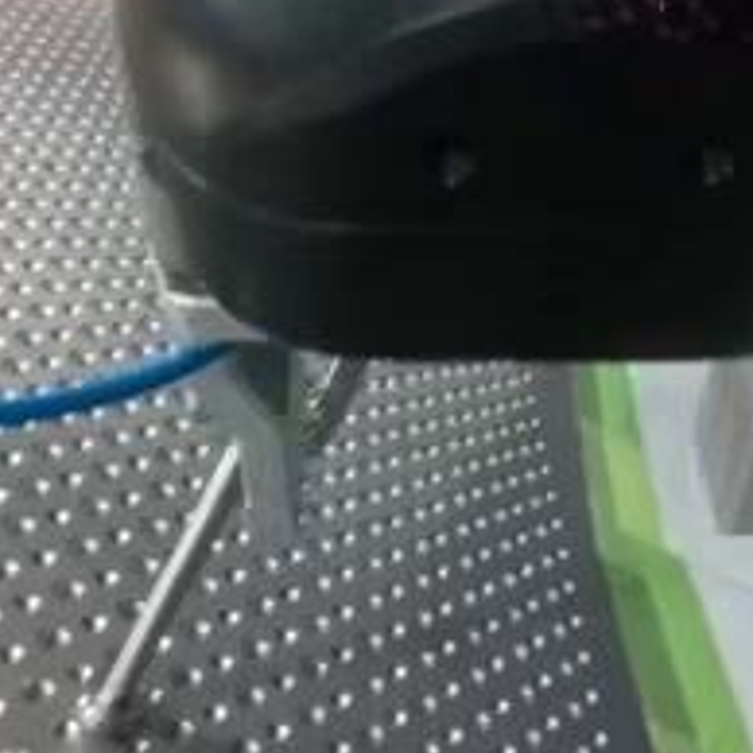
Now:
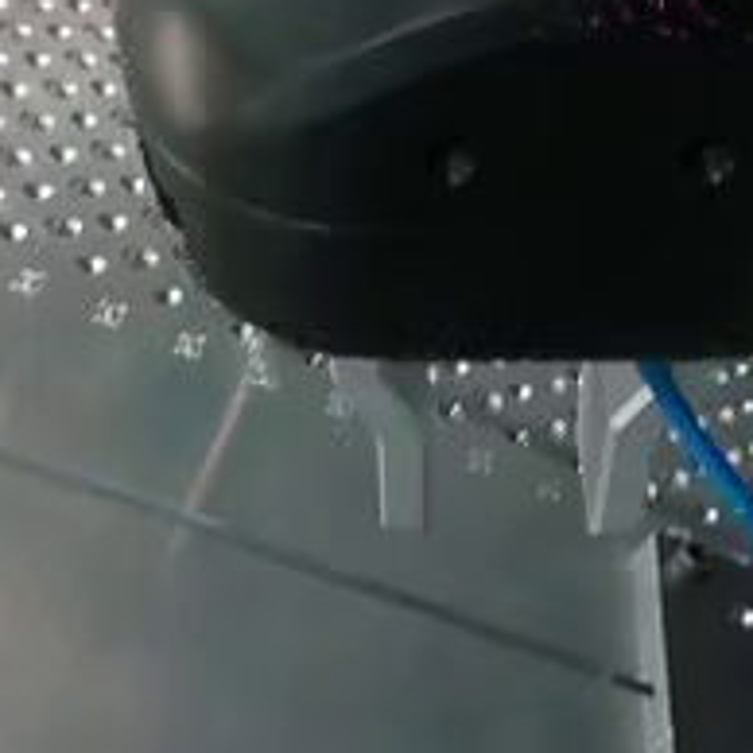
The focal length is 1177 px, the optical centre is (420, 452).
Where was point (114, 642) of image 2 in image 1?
out of view
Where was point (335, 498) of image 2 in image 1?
out of view
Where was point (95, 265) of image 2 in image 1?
out of view
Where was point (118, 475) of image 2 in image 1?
out of view
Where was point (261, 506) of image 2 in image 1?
out of view
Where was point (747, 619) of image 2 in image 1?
out of view
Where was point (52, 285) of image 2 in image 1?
out of view
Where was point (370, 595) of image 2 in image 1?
out of view
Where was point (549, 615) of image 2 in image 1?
out of view
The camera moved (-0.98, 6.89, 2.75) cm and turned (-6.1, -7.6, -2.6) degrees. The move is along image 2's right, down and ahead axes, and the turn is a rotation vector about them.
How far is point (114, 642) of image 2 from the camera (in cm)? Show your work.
Same point in image 1: out of view, so can't triangulate
Depth by eye: about 22.5 cm
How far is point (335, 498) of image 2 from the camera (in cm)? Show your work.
Same point in image 1: out of view, so can't triangulate
Depth by eye: about 27.6 cm
